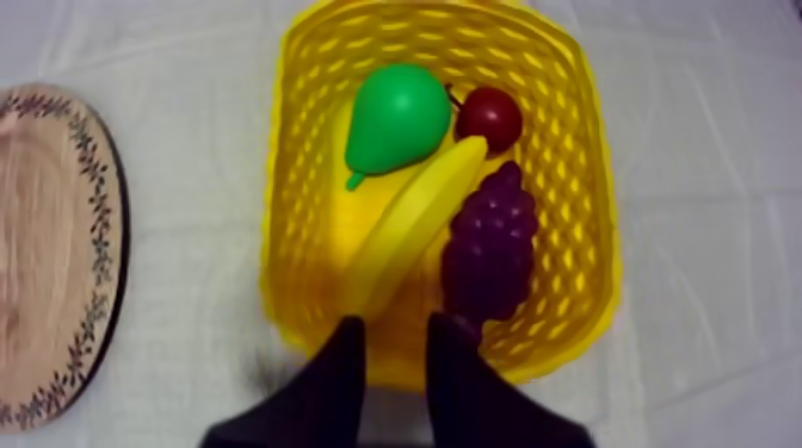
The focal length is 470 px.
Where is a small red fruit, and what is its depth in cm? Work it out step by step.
Location: (491, 116)
Opposite edges: (462, 105), (519, 136)
Apparent size = √((519 - 462)² + (136 - 105)²) = 65 px
Physical size ≈ 4.3 cm
Distance = focal length · physical size / apparent size = 470 · 4.3 / 65 = 31.1 cm
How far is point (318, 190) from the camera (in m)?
0.286
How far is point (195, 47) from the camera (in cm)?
33.4
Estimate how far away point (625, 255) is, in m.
0.330
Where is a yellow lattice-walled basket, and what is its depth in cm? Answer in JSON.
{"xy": [597, 180], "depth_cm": 24.2}
